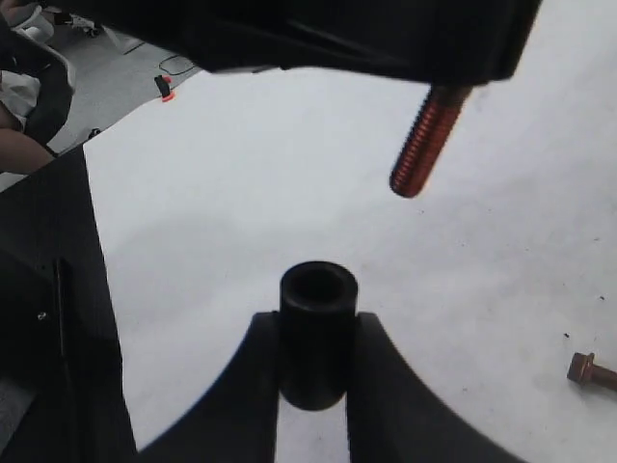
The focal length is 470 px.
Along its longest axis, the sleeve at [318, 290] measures 4 cm.
